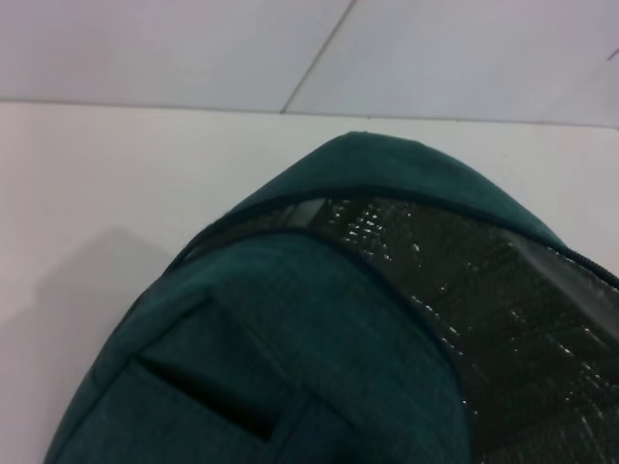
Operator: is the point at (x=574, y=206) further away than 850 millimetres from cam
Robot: nope
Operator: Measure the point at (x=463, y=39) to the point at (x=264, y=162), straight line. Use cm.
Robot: 20.0 centimetres
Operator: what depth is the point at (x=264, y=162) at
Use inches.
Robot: 17.5 inches
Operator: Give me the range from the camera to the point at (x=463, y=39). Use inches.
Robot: 19.4 inches
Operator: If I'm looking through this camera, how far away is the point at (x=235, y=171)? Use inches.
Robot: 16.7 inches
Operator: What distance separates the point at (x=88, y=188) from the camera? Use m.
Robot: 0.355 metres
